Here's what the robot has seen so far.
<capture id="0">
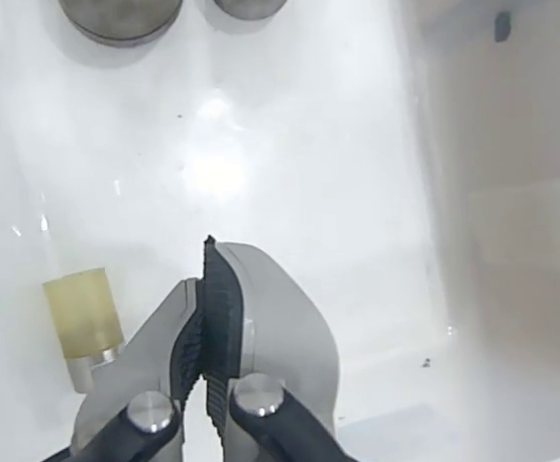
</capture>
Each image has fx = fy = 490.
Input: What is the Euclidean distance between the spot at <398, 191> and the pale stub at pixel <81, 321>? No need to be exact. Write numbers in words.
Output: fifteen centimetres
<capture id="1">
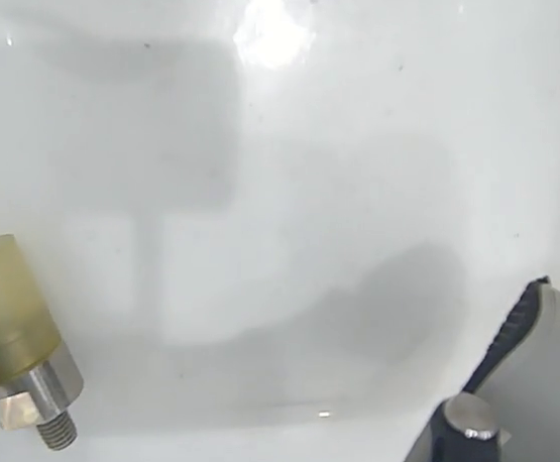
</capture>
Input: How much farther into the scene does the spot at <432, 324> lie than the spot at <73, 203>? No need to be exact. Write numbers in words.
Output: two centimetres
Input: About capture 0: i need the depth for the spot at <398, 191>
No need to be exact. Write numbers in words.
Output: twenty-three centimetres
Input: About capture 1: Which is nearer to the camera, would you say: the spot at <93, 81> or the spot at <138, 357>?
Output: the spot at <93, 81>
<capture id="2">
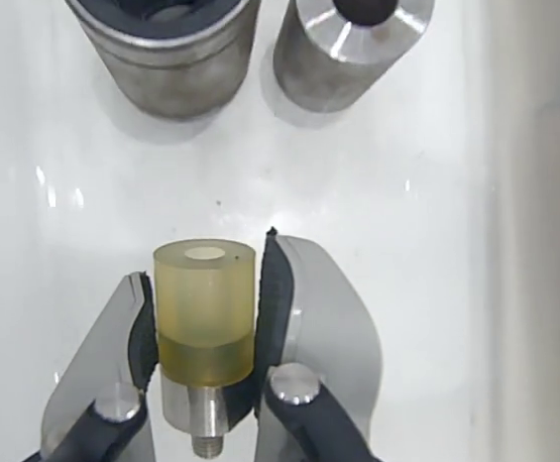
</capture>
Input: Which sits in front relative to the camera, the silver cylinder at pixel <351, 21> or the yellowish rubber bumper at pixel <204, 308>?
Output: the yellowish rubber bumper
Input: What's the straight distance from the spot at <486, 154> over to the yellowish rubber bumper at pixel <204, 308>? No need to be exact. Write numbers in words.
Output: fourteen centimetres
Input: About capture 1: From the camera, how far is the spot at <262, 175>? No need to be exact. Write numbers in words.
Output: thirteen centimetres
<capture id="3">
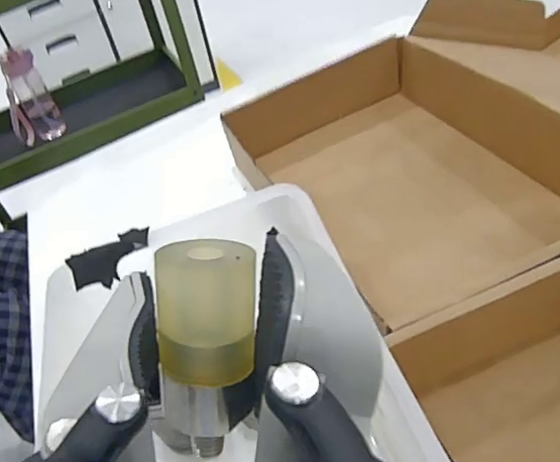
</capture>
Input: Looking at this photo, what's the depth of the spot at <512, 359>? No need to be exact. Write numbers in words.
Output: thirty-two centimetres
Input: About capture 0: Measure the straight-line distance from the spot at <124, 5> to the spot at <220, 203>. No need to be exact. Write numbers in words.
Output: eight centimetres
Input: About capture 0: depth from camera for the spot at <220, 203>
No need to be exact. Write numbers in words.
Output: twenty-one centimetres
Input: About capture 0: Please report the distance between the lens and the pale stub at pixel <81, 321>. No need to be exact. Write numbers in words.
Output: nineteen centimetres
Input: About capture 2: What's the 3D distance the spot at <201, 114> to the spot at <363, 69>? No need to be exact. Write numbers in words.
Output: six centimetres
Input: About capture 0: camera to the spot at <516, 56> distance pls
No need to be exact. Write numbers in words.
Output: seventeen centimetres
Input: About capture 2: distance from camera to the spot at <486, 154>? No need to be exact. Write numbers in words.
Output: nineteen centimetres
